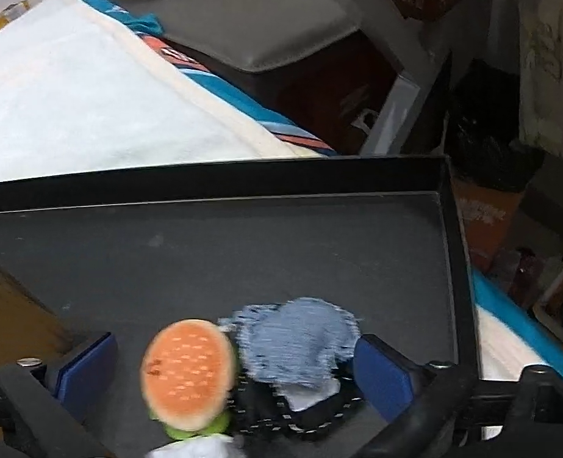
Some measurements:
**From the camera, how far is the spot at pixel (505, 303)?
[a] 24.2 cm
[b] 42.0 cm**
a

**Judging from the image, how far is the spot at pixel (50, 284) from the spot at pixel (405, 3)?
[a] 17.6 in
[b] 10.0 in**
a

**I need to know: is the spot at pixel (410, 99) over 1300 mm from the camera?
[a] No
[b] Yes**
a

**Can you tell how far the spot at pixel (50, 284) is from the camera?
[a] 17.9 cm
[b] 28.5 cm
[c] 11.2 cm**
b

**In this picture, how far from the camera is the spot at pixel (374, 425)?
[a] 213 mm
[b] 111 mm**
a

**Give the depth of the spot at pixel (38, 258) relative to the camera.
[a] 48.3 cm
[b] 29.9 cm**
b

